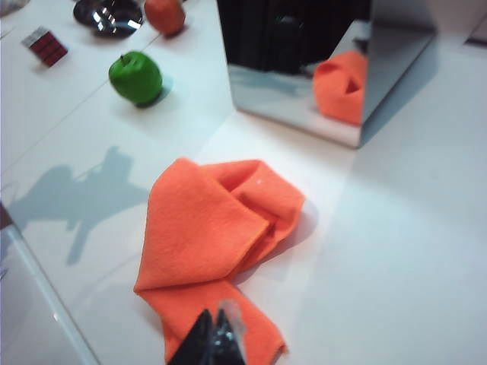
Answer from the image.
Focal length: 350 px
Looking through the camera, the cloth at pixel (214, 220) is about thirty-five centimetres away.
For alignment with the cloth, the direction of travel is left.
